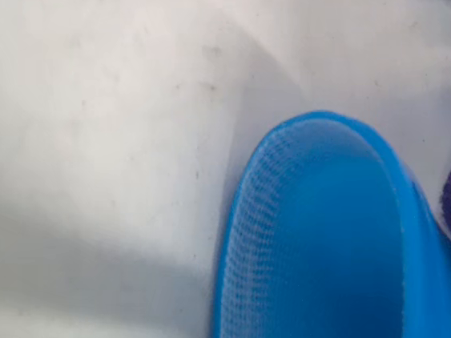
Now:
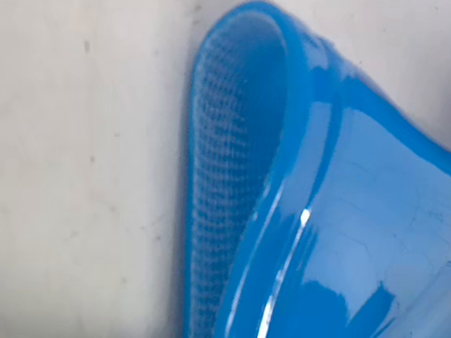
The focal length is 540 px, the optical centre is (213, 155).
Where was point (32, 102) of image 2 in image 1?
[165, 221]
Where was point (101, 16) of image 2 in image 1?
[207, 160]
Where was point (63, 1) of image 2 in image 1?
[187, 150]
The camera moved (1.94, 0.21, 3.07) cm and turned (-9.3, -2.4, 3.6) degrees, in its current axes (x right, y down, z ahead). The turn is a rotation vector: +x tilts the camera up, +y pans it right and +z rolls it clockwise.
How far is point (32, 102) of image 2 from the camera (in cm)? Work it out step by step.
Same point in image 1: (165, 221)
Lens distortion: small
With the camera's turn undone = (165, 221) rotated by (9.3, 2.4, -3.6) degrees = (189, 135)
Shift in x = 189 - 32 = 157 px
Pixels from centre = 189 - 213 = -24 px
Depth = (focal length × move right - pixels from centre × move ahead) / shift = (540 × 1.94 - (-24) × 3.07) / 157 = (1047.6 - (-73.68)) / 157 = 1121.28 / 157 = 7.1 cm
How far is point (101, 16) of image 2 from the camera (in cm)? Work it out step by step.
Same point in image 1: (207, 160)
Lens distortion: small, but non-square pixels can throw off triangulation
Depth by eye ≈ 8.0 cm
